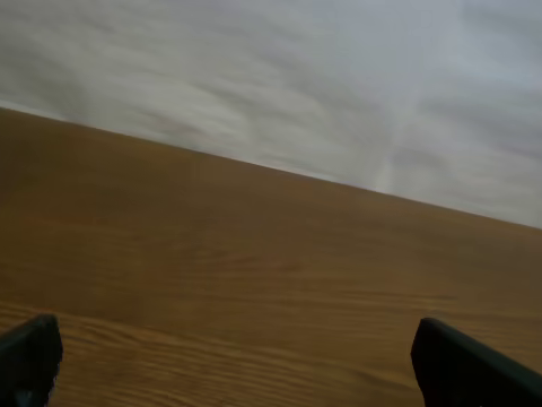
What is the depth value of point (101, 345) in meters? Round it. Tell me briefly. Close to 0.27 meters.
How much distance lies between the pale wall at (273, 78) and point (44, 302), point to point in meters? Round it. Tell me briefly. ~0.45 meters
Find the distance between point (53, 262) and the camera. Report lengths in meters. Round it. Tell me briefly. About 0.32 meters from the camera.
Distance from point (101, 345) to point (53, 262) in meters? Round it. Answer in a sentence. My estimate is 0.11 meters.
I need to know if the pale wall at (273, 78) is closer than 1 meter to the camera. Yes
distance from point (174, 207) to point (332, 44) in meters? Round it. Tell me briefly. About 0.34 meters apart.
